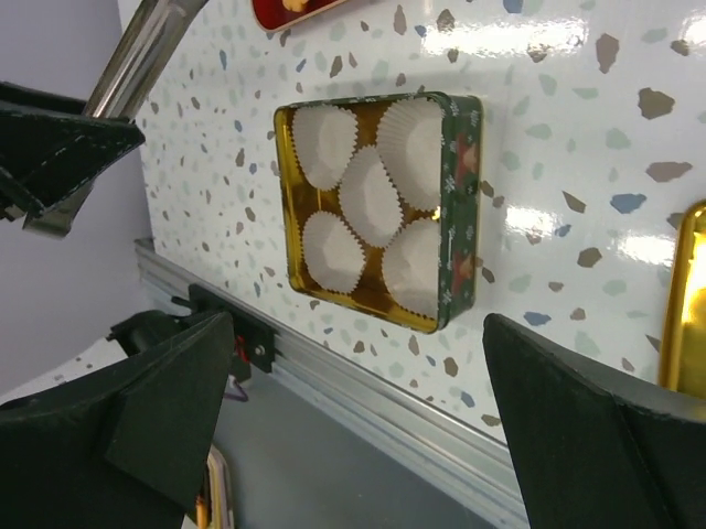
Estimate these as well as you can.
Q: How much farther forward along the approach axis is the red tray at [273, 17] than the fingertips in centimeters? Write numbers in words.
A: thirty-five centimetres
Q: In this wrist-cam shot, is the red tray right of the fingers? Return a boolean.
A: false
